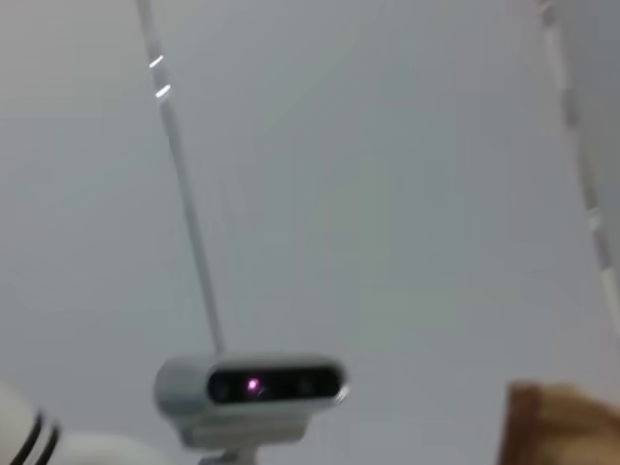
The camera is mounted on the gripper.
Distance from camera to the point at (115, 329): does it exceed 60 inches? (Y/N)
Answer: N.
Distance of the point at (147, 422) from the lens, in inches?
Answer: 30.9 inches.
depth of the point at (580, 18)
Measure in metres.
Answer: 0.859 metres.
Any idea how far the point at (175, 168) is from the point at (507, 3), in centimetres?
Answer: 36.2 centimetres.
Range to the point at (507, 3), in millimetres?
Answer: 885 millimetres.
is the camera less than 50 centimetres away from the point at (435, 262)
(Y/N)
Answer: N.
